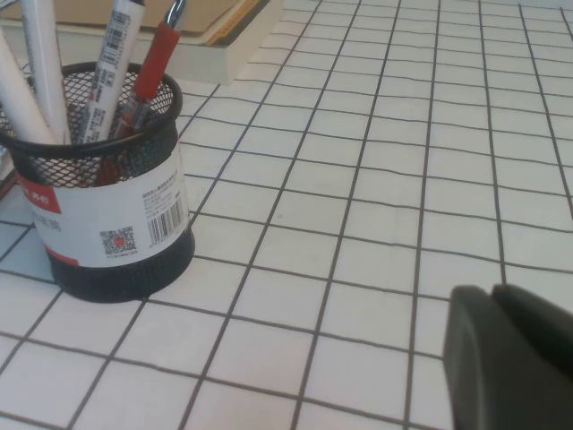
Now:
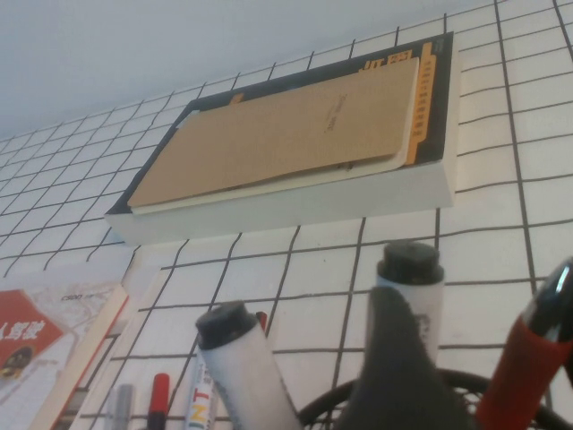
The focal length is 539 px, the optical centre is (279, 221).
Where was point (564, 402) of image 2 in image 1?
[228, 173]
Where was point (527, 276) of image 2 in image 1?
[246, 124]
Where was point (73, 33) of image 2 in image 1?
out of view
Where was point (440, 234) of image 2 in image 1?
[213, 96]
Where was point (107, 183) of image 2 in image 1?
out of view
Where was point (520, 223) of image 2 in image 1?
[259, 101]
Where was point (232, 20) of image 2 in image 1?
out of view
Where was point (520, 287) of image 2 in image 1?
[239, 127]
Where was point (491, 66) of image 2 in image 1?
[299, 23]
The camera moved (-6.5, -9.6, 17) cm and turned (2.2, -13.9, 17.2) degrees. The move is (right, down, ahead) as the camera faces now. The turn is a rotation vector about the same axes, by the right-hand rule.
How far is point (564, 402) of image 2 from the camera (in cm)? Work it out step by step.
Match in image 1: (228, 173)
Lens distortion: small
With the camera's turn undone = (228, 173) rotated by (-2.2, 13.9, -17.2) degrees = (349, 191)
Shift in x = 349 - 564 = -215 px
Pixels from centre = 349 - 279 = 70 px
Depth = (focal length * move right - pixels from centre * move ahead) / shift = (539 * (-6.5) - 70 * 17) / (-215) = (-3503.5 - 1190) / (-215) = -4693.5 / (-215) = 21.8 cm
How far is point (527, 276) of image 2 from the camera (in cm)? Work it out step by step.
Match in image 1: (246, 124)
Lens distortion: small
With the camera's turn undone = (246, 124) rotated by (-2.2, 13.9, -17.2) degrees = (351, 139)
Shift in x = 351 - 527 = -176 px
Pixels from centre = 351 - 279 = 72 px
Depth = (focal length * move right - pixels from centre * move ahead) / shift = (539 * (-6.5) - 72 * 17) / (-176) = (-3503.5 - 1224) / (-176) = -4727.5 / (-176) = 26.9 cm
